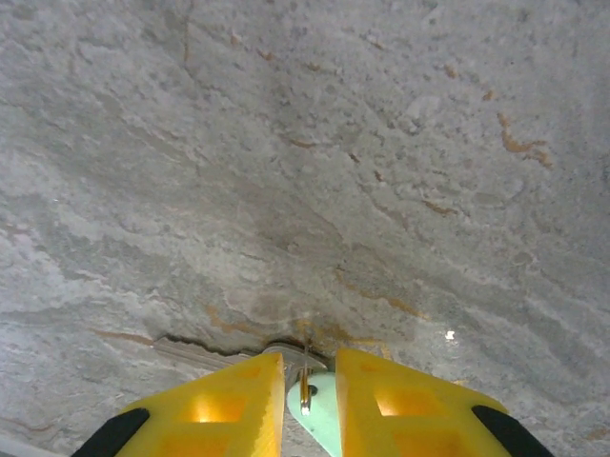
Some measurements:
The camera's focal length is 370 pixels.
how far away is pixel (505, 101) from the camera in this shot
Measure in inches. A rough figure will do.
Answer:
The camera is 3 inches from pixel (505, 101).
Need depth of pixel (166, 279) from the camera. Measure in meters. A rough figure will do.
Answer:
Close to 0.11 meters.
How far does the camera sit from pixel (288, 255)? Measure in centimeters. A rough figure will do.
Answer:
10 centimeters, roughly.
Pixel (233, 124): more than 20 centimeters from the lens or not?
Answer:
no
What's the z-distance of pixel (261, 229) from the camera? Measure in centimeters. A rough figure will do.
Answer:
Somewhere near 10 centimeters.
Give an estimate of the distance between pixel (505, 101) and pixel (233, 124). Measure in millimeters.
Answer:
The distance is about 60 millimeters.
